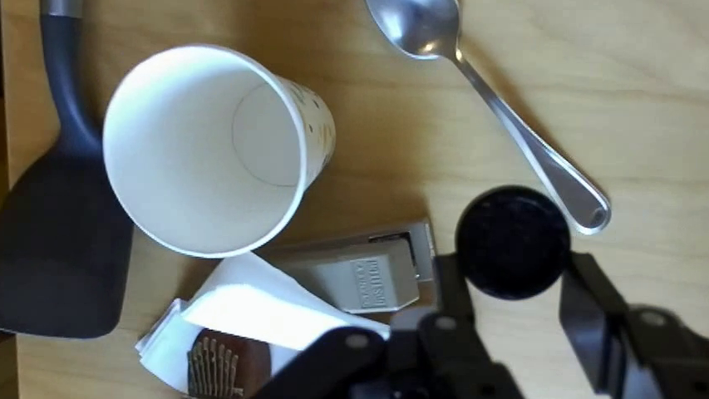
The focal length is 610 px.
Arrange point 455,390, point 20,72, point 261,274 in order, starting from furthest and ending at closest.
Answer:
point 20,72 > point 261,274 > point 455,390

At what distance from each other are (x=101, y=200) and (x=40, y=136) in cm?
6.3

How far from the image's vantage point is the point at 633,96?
320 mm

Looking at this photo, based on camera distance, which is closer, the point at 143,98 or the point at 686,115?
the point at 143,98

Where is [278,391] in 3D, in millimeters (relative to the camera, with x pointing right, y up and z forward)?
(-13, -33, 105)

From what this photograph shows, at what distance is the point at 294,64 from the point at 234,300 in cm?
13.8

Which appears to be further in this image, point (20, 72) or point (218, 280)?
point (20, 72)

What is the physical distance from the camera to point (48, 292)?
37.0cm

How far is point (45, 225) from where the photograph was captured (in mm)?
381

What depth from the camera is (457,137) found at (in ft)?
1.13

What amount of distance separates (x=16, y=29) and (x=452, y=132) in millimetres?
271

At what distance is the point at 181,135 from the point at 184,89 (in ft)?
0.10

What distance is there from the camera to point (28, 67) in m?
0.40

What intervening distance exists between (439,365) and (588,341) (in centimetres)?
5.4

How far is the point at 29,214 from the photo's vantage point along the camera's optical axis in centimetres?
38.4

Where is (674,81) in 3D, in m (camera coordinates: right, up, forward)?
(0.171, 0.063, 0.314)

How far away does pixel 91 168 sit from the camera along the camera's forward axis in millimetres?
386

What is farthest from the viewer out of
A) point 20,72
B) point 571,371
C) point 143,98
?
point 20,72

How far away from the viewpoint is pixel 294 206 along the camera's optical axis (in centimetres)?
26.0

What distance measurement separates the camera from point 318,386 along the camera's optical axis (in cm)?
10.5

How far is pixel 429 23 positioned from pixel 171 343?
0.25 meters

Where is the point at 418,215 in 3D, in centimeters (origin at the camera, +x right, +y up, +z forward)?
(3.8, -1.0, 35.8)

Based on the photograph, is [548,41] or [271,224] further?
[548,41]
